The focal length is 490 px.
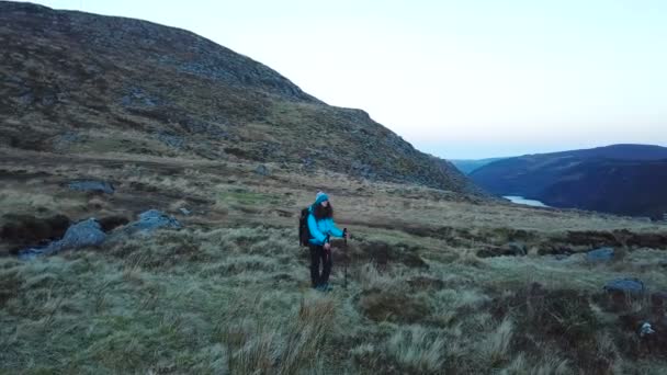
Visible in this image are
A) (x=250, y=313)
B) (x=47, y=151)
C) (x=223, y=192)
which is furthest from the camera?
(x=47, y=151)

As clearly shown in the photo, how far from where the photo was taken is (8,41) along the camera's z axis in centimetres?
7625

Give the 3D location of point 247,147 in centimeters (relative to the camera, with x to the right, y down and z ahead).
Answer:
(-1230, -572, 7031)

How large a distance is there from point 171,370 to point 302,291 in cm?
436

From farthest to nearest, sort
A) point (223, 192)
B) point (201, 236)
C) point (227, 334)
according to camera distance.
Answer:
point (223, 192), point (201, 236), point (227, 334)

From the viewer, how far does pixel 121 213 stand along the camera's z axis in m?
21.0

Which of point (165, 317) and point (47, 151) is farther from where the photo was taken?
point (47, 151)

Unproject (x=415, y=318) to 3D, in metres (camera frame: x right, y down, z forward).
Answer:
(1.43, 2.30, 8.63)

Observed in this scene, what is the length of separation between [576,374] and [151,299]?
659cm

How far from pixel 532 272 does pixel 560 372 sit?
9.18 metres

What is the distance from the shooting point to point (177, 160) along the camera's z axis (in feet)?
164

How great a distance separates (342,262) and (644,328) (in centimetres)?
731

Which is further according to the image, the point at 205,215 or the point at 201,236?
the point at 205,215

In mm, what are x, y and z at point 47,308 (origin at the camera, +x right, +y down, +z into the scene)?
(-4260, 1807, 7340)

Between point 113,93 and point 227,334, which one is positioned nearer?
point 227,334

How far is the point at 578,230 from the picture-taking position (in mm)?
33094

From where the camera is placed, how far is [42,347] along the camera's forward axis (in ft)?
20.1

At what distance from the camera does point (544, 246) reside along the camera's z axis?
2686 centimetres

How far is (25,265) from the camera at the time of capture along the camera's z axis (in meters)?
9.84

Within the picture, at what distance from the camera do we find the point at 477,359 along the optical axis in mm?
6949

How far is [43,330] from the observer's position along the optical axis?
662 centimetres

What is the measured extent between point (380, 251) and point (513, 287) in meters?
5.00

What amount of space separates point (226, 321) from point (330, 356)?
173cm
